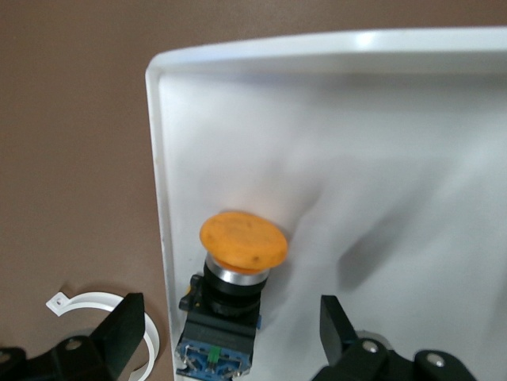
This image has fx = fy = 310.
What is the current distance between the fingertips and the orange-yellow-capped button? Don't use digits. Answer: Three centimetres
